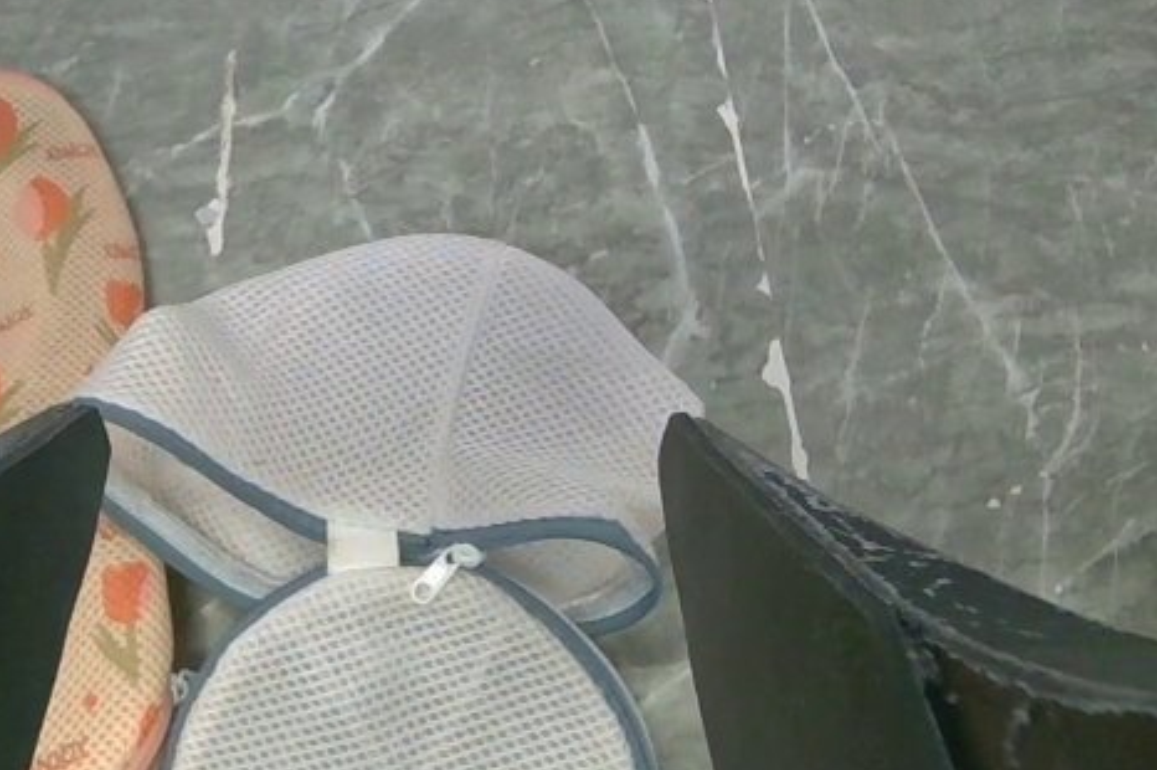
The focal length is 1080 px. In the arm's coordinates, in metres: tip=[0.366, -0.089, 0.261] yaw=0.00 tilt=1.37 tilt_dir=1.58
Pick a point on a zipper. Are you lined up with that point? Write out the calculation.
Zipper: at (460, 560)
Spot straight below the gripper: (410, 681)
Error right in the image ≈ 0.016 m
Error up in the image ≈ 0.035 m
Image right, in the arm's axes = (cos(yaw), sin(yaw)) = (cos(0.00), sin(0.00)) = (1.000, 0.000)
Image up, in the arm's axes = (-sin(yaw), cos(yaw)) = (0.000, 1.000)
Move = error right · image right + error up · image up = 0.016 · (1.000, 0.000) + 0.035 · (0.000, 1.000) = (0.016, 0.035) m
New position = tip + move = (0.366, -0.089) + (0.016, 0.035) = (0.382, -0.054) m
Length of the move = √(0.016² + 0.035²) = 0.038 m
Lined up (within 0.02 m)? 0.038 ≥ 0.02, so no
